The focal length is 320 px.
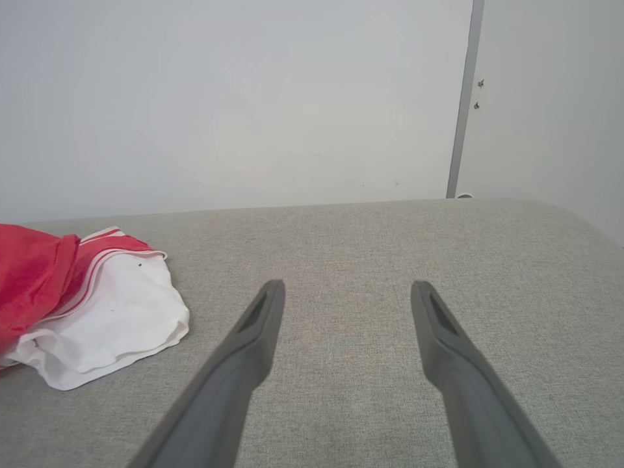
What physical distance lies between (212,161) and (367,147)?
280mm

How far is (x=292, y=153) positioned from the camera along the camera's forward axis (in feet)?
1.944

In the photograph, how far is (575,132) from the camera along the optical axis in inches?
23.22

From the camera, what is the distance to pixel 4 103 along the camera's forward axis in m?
0.579

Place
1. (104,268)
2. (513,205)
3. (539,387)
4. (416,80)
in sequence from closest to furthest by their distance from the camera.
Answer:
(539,387) → (104,268) → (513,205) → (416,80)

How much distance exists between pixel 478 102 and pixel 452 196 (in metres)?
0.181

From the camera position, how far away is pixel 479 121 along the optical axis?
1.963 ft

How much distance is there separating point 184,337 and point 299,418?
4.44 inches

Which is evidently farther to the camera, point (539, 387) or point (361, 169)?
point (361, 169)

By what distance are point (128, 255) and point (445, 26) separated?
1.722 ft

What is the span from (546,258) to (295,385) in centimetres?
27.3

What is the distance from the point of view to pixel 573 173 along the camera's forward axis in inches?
24.68

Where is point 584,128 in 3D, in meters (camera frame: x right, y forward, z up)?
(0.535, 0.585, 0.211)

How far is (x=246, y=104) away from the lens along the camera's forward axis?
558mm

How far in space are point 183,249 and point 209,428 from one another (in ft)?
1.048

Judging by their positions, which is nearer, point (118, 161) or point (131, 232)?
point (131, 232)

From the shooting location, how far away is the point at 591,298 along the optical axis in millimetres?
246

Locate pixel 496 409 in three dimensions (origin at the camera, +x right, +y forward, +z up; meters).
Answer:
(0.038, 0.059, -0.036)

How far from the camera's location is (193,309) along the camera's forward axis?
0.273m

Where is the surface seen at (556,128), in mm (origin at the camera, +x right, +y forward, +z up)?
(477, 590, 209)

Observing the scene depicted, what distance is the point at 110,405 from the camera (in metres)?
0.208

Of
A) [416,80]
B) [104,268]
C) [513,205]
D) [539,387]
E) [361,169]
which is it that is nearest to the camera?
[539,387]

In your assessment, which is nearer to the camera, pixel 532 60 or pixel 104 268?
pixel 104 268
